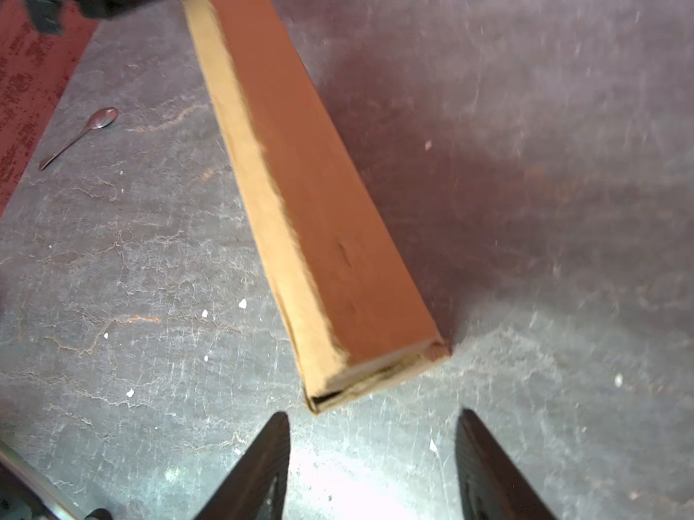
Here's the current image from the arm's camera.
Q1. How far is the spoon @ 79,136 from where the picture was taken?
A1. 538 mm.

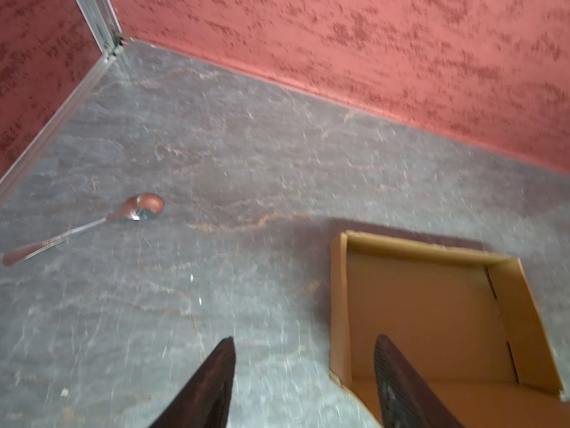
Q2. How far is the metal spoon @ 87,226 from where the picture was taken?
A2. 321 mm.

